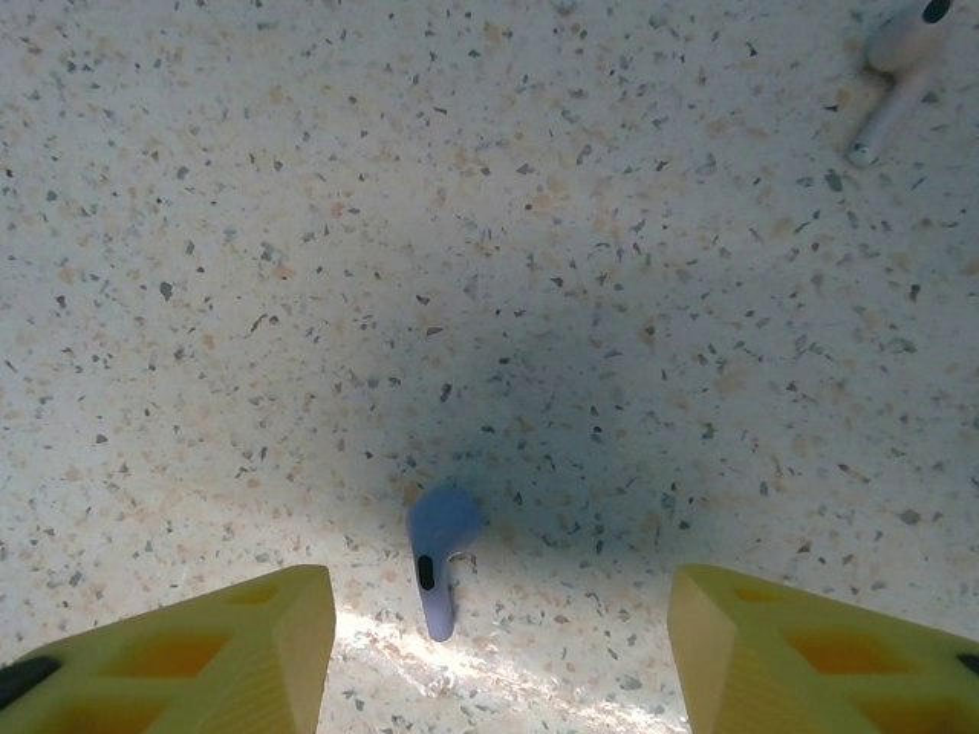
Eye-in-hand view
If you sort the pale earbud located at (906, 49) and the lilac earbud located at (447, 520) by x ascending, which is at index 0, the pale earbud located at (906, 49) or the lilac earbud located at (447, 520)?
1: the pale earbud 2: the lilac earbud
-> 2
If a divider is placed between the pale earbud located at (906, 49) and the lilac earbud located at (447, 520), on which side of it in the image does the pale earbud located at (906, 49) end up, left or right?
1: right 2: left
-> 1
